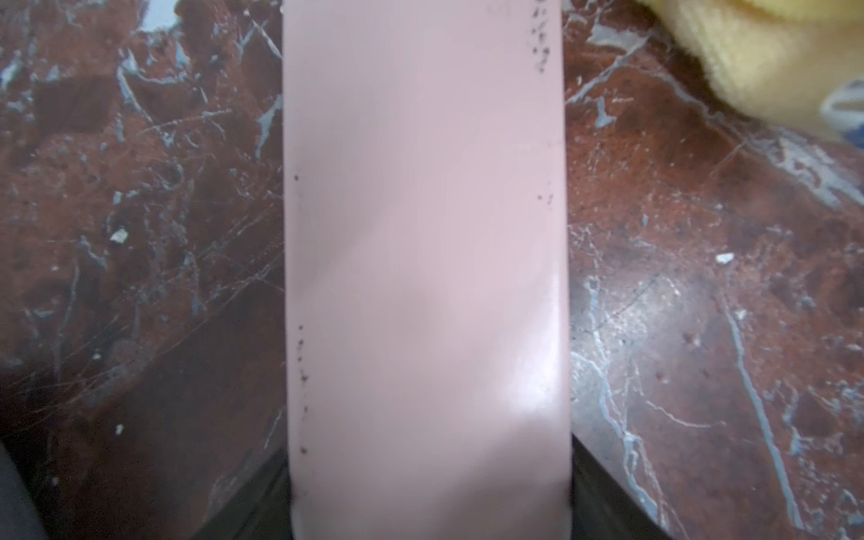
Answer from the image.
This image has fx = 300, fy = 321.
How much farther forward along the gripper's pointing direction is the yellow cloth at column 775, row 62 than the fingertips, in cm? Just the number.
2.4
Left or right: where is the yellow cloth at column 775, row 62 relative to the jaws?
right
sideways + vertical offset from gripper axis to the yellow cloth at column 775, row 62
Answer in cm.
right by 8.3 and up by 9.7
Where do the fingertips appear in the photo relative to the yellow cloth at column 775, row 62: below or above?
below
